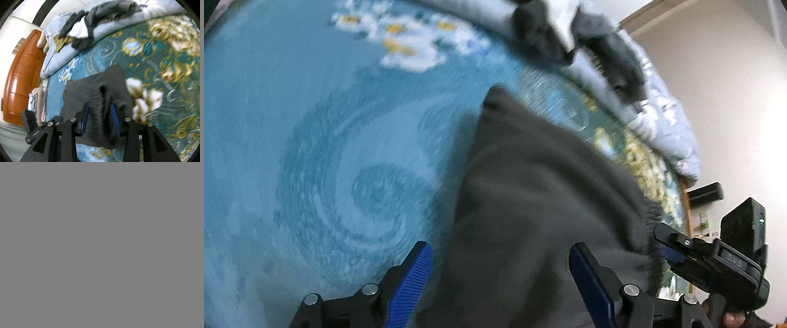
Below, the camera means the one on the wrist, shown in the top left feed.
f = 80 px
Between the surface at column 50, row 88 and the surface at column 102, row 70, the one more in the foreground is the surface at column 102, row 70.
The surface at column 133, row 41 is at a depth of 0.220m.
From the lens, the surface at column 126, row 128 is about 0.066m away.
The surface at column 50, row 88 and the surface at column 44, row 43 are 0.967m apart.
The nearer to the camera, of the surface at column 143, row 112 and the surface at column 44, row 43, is the surface at column 143, row 112.
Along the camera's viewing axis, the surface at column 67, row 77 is 0.414m out.
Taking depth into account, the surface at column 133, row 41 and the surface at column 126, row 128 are 0.268m apart.
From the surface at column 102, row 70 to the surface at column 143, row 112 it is 0.189m.
